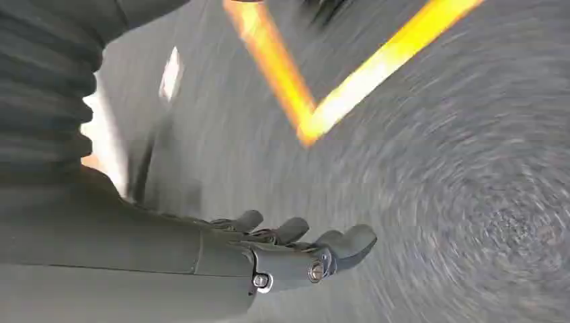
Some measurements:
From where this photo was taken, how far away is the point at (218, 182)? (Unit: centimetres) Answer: 110.0 cm
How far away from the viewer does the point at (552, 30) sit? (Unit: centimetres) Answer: 47.0 cm
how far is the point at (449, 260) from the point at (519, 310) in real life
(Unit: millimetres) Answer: 136 mm
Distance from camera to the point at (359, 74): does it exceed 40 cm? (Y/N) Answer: Y
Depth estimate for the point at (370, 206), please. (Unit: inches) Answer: 27.9 in
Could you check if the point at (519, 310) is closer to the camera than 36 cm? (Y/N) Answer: N
